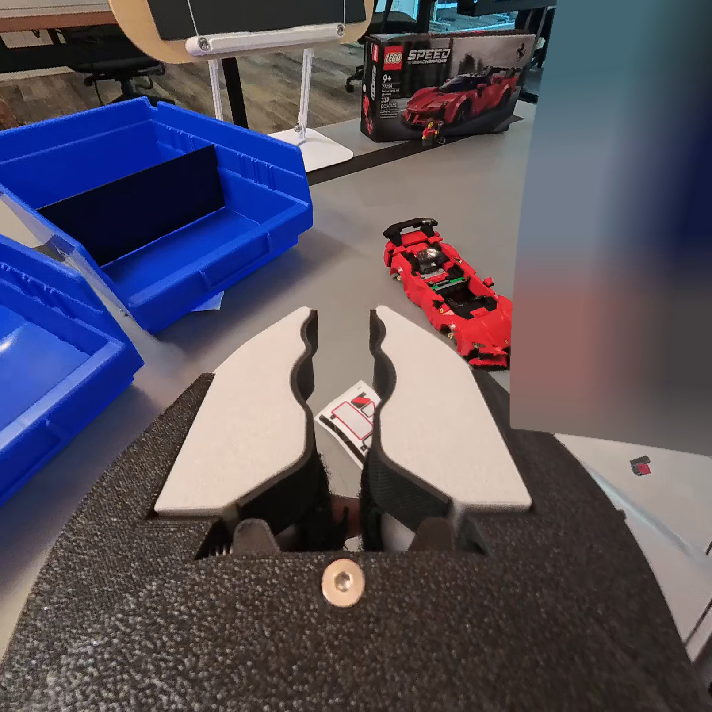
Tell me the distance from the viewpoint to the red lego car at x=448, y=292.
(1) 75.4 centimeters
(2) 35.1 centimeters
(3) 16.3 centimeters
2
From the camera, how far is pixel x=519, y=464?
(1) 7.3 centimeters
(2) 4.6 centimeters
1
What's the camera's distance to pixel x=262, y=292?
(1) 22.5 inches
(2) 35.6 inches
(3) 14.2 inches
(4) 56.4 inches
3
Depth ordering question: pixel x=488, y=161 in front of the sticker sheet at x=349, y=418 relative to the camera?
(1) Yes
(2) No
2
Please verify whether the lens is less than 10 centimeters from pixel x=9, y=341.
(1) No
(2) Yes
1
